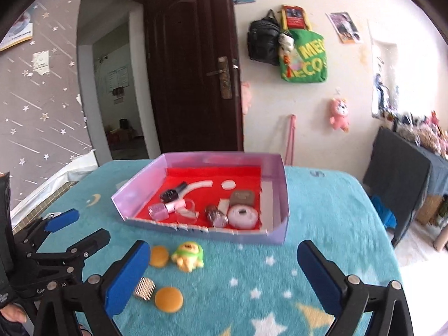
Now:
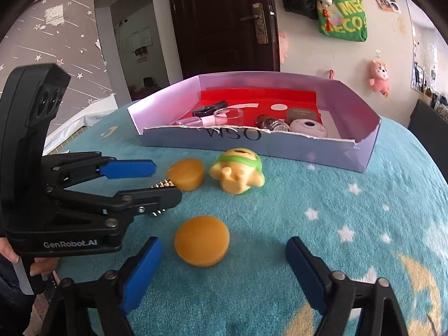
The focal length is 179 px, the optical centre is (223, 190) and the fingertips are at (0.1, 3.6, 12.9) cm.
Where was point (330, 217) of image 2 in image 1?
[246, 283]
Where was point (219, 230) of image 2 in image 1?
[177, 294]
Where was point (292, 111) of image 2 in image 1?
[234, 195]
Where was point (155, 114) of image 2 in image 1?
[132, 199]
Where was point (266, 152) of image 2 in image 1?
[209, 238]
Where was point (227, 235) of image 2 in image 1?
[181, 297]
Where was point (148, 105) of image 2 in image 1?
[127, 191]
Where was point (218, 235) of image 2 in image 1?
[177, 297]
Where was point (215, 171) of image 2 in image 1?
[174, 258]
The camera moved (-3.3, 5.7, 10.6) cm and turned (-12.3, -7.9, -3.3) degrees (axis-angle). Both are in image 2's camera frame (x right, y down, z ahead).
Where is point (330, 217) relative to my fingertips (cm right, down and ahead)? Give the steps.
Match in image 1: (246, 283)
Lens distortion: too large to triangulate
Depth ≈ 12.7 cm
Right of the camera ≈ 8.9 cm
Down from the camera ≈ 2.2 cm
From the fingertips = (right, down, depth) - fingertips = (8.9, 2.2, 12.7) - (0.1, 3.6, 12.9) = (8.8, -1.4, -0.2) cm
Would closing now pinch that exact spot? no
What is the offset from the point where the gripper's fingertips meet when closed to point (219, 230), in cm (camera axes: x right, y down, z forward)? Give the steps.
Match in image 1: (177, 294)
Lens distortion: too large to triangulate
Depth ≈ 11.6 cm
Right of the camera = (x - centre x) · depth / focal length = (219 - 223) · 11.6 / 179 = -0.3 cm
Down from the camera = (y - centre y) · depth / focal length = (230 - 190) · 11.6 / 179 = 2.6 cm
From the fingertips = (right, down, depth) - fingertips = (-0.3, 2.6, 11.6) - (0.1, 3.6, 12.9) = (-0.4, -1.0, -1.3) cm
Would closing now pinch that exact spot? maybe
